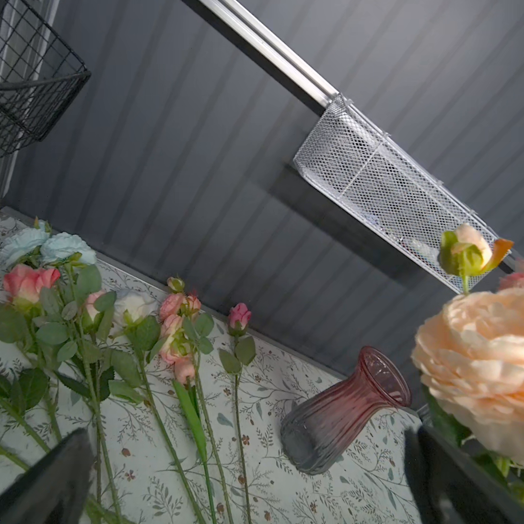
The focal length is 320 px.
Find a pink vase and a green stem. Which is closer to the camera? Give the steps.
Pink vase: pixel (322, 425), depth: about 51.5 cm
Green stem: pixel (156, 413), depth: about 46.3 cm
Compare the depths: 46.3 < 51.5
Answer: green stem
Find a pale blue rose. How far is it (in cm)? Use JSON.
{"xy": [31, 238], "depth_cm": 48.6}
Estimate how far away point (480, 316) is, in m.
0.148
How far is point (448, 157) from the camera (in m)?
0.591
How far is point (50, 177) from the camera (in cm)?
58.9
